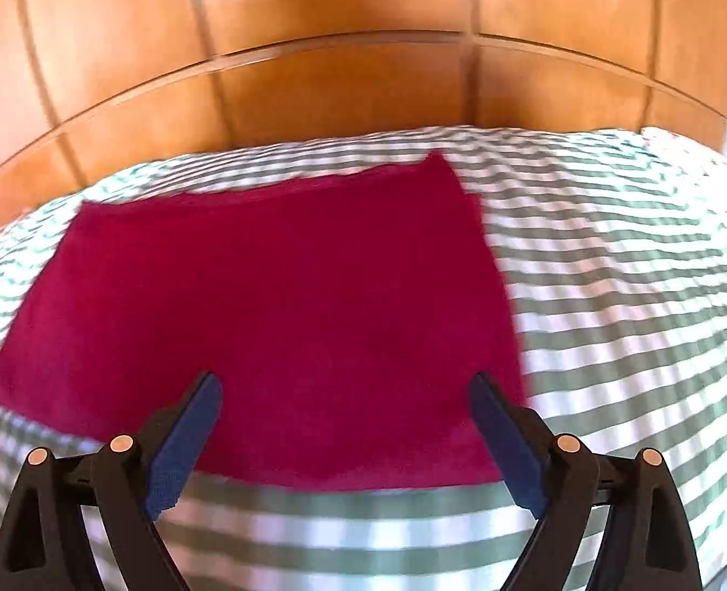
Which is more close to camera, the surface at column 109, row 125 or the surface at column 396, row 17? The surface at column 396, row 17
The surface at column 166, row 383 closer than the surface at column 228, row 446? No
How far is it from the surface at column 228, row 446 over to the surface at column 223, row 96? About 0.494 meters
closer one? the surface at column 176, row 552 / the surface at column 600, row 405 The surface at column 176, row 552
